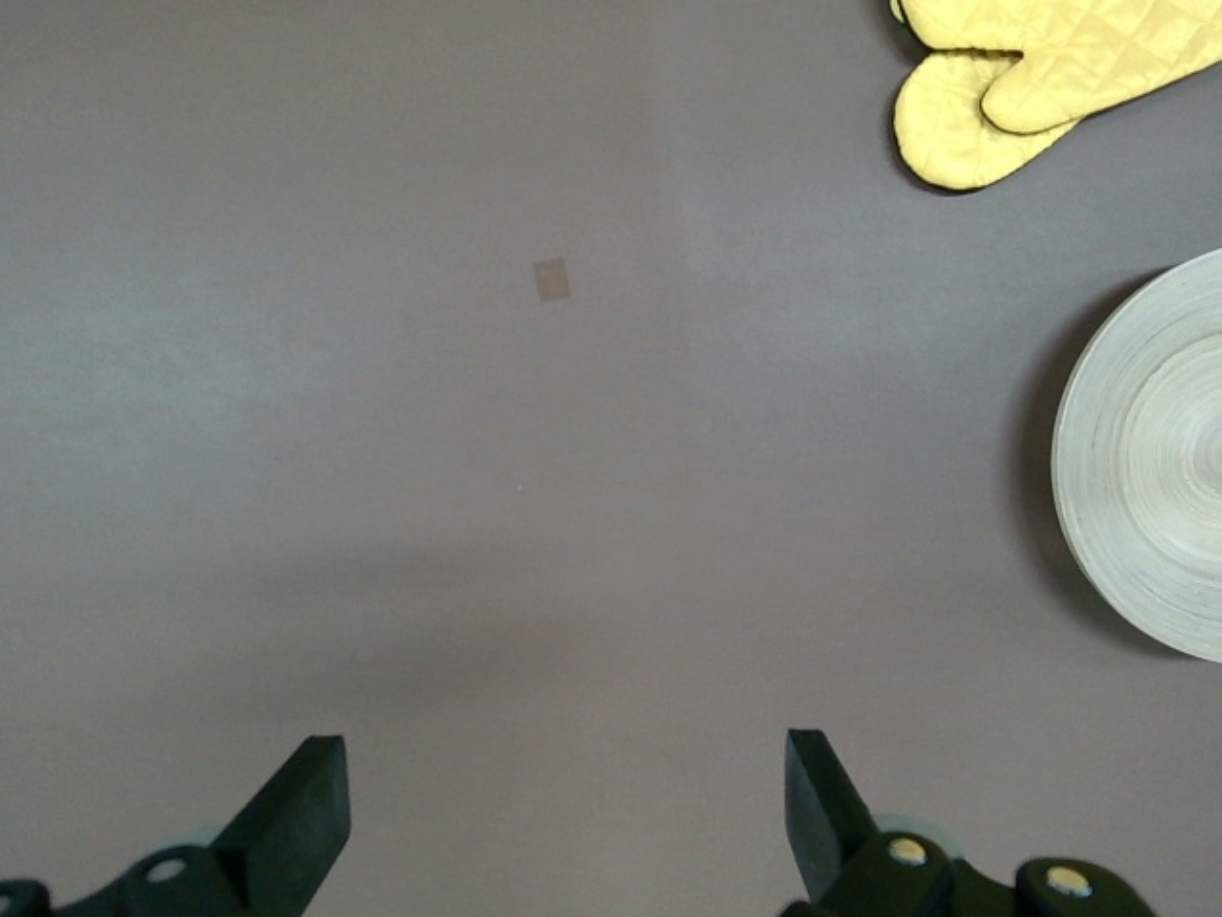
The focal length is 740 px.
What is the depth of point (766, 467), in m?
0.560
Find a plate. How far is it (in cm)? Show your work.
Position in the image: (1138, 419)
Endpoints: (1137, 293), (1137, 625)
Size in pixels = 625 - 293 = 332 px
True size ~ 23.5 cm
Distance = focal length * true size / size in pixels = 740 * 23.5 / 332 = 52.4 cm
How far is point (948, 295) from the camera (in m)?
0.547
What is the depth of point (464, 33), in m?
0.540
